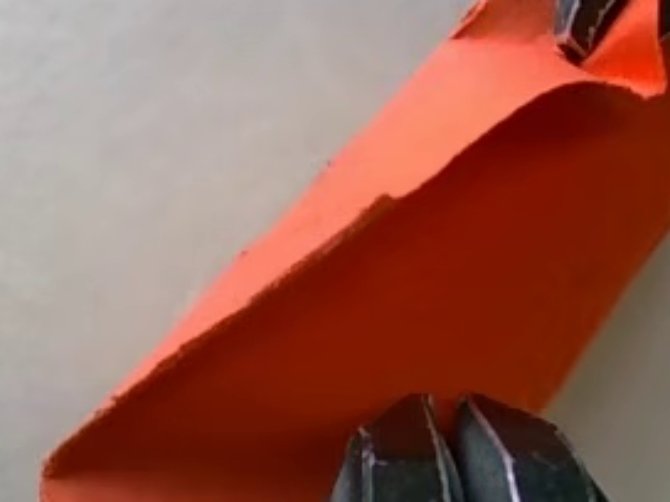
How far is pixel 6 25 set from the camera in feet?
0.46

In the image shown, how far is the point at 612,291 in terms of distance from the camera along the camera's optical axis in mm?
112

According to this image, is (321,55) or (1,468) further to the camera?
(321,55)

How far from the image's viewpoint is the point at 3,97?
13.3 centimetres

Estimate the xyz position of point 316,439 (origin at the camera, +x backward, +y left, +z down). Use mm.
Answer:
(-98, 2, 19)

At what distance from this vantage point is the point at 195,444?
0.10 meters

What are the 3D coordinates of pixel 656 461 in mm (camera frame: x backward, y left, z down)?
(-102, -35, 23)

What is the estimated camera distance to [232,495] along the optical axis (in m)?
0.09

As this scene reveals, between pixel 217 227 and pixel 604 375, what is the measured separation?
4.9cm

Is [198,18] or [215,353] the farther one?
[198,18]

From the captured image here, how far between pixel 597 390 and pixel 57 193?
70 mm

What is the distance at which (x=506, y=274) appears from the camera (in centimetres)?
11.2

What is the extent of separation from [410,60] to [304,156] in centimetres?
2.1

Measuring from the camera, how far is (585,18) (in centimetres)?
11.9

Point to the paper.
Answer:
(395, 348)

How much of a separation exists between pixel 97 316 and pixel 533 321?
0.164 feet

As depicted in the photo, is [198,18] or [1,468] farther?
[198,18]

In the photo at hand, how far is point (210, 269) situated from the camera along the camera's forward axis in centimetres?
11.6
